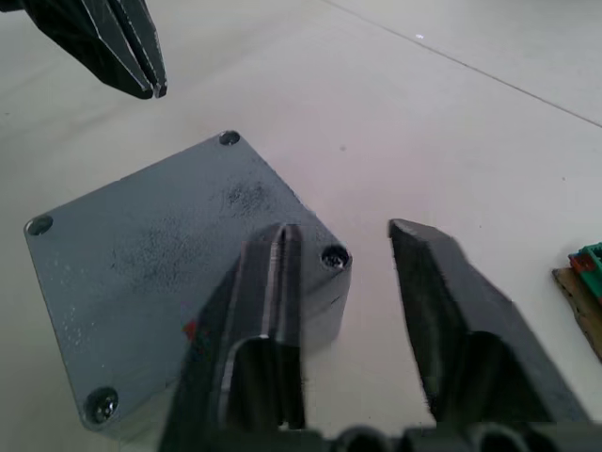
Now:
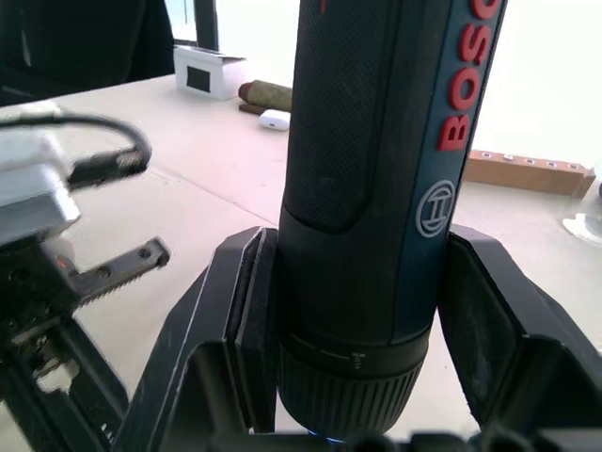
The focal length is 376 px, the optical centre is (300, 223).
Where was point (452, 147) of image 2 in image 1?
moved
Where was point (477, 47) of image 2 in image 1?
moved
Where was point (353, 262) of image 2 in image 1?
out of view
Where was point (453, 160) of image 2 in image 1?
moved
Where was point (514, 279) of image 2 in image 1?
on the gripper
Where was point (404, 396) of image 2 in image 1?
out of view
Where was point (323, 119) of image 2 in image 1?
moved
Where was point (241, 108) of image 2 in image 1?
out of view
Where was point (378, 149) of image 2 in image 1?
out of view
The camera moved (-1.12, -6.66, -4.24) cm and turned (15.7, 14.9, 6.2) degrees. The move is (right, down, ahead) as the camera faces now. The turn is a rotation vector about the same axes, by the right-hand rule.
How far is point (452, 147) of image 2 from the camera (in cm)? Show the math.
Same point in image 1: it moved, so can't triangulate
Depth ≈ 6.5 cm
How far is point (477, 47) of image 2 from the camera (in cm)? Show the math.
Same point in image 1: it moved, so can't triangulate
Depth ≈ 6.0 cm
